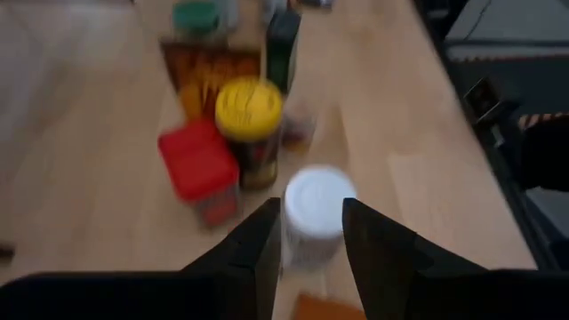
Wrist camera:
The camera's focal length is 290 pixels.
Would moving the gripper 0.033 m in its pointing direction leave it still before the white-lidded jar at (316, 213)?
yes
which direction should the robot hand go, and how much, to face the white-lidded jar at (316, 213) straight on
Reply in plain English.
Adjust 0.008 m right and 0.034 m down.
